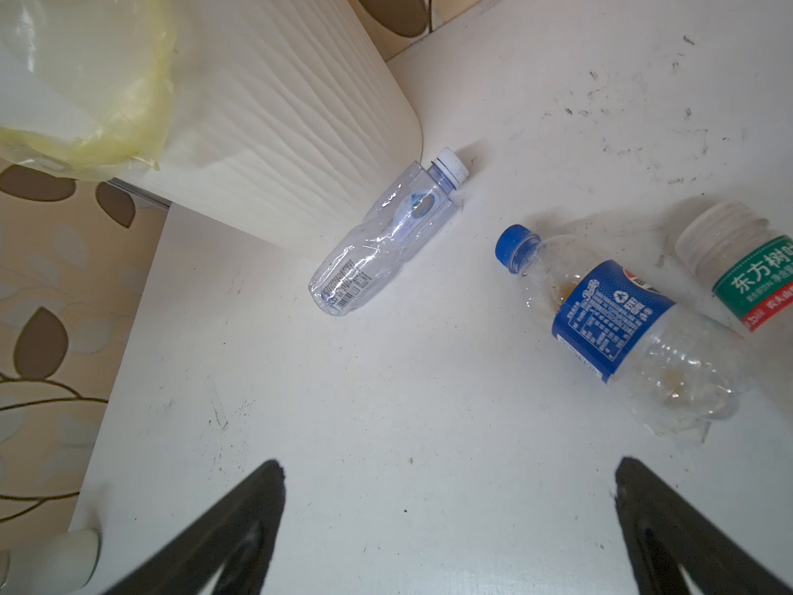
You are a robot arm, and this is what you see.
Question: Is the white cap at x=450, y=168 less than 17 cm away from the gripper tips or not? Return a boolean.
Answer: False

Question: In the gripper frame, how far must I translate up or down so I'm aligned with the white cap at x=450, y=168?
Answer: 4.7 cm up

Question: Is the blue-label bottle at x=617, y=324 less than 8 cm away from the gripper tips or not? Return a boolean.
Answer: False

